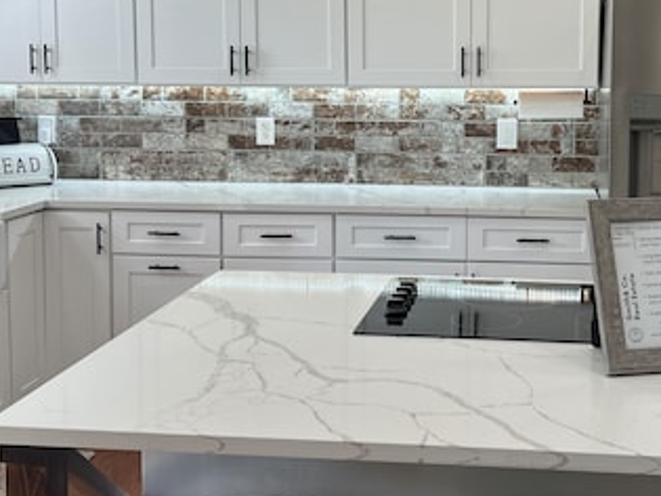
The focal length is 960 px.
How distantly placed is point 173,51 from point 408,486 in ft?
8.61

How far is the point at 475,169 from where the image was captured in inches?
162

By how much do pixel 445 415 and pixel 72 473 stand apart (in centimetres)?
62

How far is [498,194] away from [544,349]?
7.26 ft

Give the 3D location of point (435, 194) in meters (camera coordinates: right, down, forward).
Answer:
(0.43, -0.22, 3.91)

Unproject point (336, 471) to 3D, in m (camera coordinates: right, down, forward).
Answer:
(0.02, 0.41, 1.84)

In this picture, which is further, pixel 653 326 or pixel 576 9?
pixel 576 9

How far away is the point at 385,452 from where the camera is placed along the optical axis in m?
1.39

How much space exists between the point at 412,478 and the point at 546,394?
38cm

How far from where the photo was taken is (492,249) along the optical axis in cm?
361

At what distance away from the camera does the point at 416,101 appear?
13.5 feet

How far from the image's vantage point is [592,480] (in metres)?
1.74

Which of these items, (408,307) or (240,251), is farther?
(240,251)

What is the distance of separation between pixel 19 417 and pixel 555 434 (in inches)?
31.3

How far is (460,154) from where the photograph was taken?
13.5ft

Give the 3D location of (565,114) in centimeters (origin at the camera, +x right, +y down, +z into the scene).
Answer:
(99, -56, 395)

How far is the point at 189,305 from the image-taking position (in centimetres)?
214

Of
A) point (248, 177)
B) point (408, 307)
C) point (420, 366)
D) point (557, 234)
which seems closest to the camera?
point (420, 366)

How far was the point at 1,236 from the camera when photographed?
3.62m

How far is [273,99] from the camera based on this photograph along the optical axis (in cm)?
424

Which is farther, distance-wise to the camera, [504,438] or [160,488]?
[160,488]

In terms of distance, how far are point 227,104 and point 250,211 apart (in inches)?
29.6

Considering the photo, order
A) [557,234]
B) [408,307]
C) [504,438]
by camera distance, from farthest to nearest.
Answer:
[557,234] > [408,307] > [504,438]
